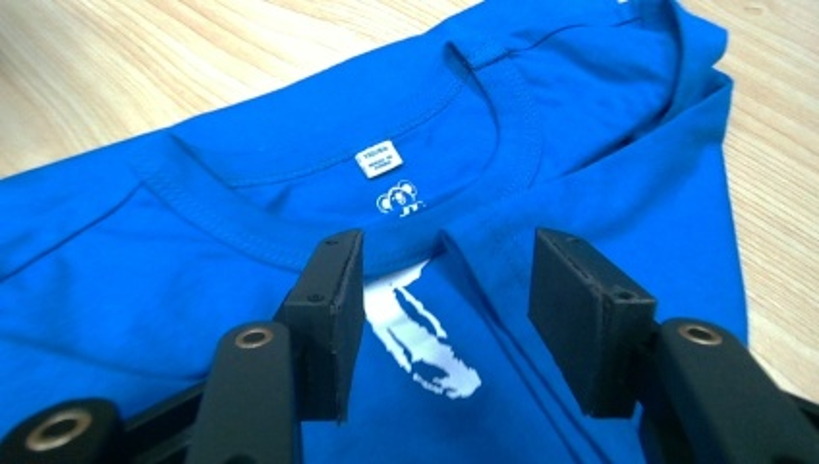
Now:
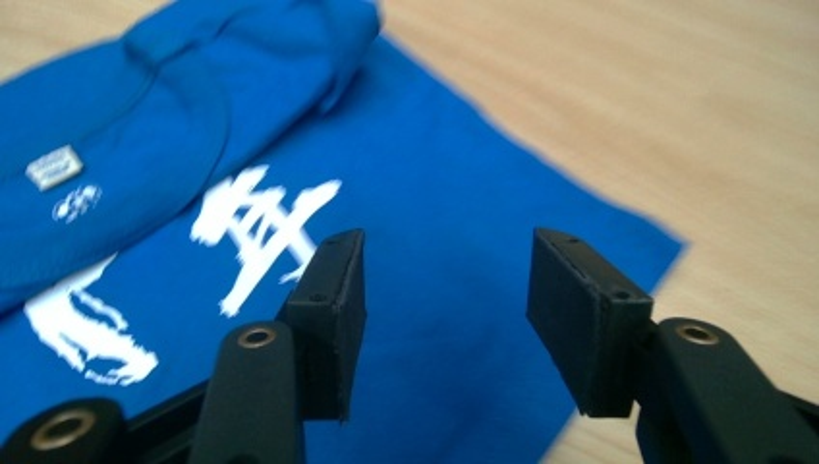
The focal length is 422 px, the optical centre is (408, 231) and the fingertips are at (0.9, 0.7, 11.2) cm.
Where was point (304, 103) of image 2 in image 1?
[627, 129]
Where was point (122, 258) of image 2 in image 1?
[436, 262]
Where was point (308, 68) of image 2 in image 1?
[636, 92]
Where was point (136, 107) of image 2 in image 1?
[447, 107]
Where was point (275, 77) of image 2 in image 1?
[597, 97]
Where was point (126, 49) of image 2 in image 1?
[447, 48]
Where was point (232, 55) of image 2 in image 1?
[554, 67]
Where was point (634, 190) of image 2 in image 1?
out of view
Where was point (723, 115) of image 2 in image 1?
out of view
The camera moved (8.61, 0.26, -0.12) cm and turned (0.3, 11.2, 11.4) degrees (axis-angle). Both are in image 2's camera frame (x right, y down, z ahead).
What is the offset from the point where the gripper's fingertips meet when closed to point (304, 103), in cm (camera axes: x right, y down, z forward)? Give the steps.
Same point in image 1: (627, 129)
Lens distortion: small
Without the rotation = (627, 129) rotated by (-0.3, -11.2, -11.4) degrees = (509, 108)
Parallax in x = 509 − 304 = 205 px
Pixels from centre = 509 − 408 = 101 px
Depth = (focal length × move right − pixels from centre × move ahead) / parallax = (422 × 8.61 − 101 × (-0.12)) / 205 = (3633.42 − (-12.12)) / 205 = 3645.54 / 205 = 17.8 cm
Right of the camera = (x − centre x) × depth / focal length = (304 − 408) × 17.8 / 422 = -4.4 cm
Down from the camera = (y − centre y) × depth / focal length = (103 − 231) × 17.8 / 422 = -5.4 cm
From the fingertips = (right, down, depth) − fingertips = (-4.4, -5.4, 17.8) − (0.9, 0.7, 11.2) = (-5.3, -6.1, 6.6) cm
Between the fingers? no
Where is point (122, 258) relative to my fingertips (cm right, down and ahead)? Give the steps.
Same point in image 1: (436, 262)
Lens distortion: small
Without the rotation = (436, 262) rotated by (-0.3, -11.2, -11.4) degrees = (360, 266)
Parallax in x = 360 − 122 = 238 px
Pixels from centre = 360 − 408 = -48 px
Depth = (focal length × move right − pixels from centre × move ahead) / parallax = (422 × 8.61 − (-48) × (-0.12)) / 238 = (3633.42 − 5.76) / 238 = 3627.66 / 238 = 15.2 cm
Right of the camera = (x − centre x) × depth / focal length = (122 − 408) × 15.2 / 422 = -10.3 cm
Down from the camera = (y − centre y) × depth / focal length = (258 − 231) × 15.2 / 422 = 1.0 cm
From the fingertips = (right, down, depth) − fingertips = (-10.3, 1.0, 15.2) − (0.9, 0.7, 11.2) = (-11.2, 0.3, 4.0) cm
Between the fingers? no
